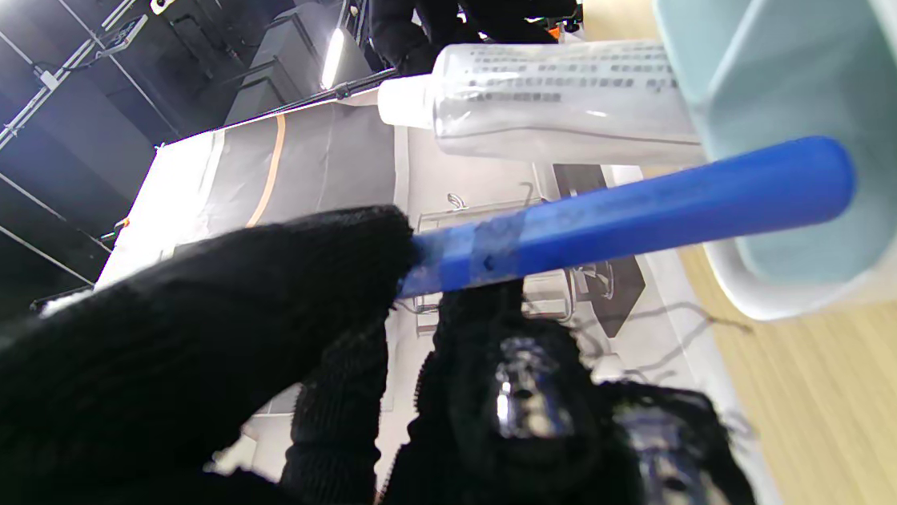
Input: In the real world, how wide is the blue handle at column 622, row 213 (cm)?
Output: 1.4 centimetres
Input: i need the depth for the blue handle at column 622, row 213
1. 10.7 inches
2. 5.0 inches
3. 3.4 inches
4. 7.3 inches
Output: 3
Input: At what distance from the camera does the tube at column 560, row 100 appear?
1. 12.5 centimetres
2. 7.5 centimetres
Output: 1
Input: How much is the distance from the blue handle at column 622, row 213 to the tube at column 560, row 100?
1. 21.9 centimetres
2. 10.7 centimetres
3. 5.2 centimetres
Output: 3
